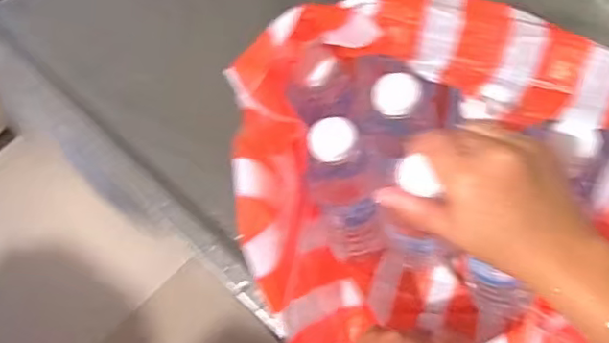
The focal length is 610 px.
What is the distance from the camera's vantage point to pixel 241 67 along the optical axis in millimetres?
423

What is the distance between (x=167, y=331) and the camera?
152.5 centimetres

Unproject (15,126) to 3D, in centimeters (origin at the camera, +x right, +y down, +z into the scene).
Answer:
(-75.0, -11.7, 168.8)

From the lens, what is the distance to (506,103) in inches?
16.17

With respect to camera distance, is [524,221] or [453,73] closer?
[524,221]

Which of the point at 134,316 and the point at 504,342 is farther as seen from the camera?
the point at 134,316

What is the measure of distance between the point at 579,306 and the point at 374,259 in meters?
0.28

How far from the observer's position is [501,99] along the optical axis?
1.357 ft

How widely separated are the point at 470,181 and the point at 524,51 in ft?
0.48

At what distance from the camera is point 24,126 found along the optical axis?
1.70 meters

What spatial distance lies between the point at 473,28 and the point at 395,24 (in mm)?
55

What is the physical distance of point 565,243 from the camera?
13.24 inches

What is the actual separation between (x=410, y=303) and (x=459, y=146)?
26.3 cm

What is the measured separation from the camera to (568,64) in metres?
0.41

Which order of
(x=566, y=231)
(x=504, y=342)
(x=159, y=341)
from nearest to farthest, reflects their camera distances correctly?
(x=566, y=231)
(x=504, y=342)
(x=159, y=341)

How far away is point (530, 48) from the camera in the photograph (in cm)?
42.9

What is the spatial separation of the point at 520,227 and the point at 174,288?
1298 mm

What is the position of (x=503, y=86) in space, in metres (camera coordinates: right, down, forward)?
(0.141, -0.060, 0.422)

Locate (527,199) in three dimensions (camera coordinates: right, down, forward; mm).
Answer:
(128, 16, 337)

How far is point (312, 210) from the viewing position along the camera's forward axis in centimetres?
47.6

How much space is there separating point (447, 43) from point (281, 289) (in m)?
0.21

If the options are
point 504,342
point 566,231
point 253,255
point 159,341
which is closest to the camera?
point 566,231

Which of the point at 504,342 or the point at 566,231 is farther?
the point at 504,342
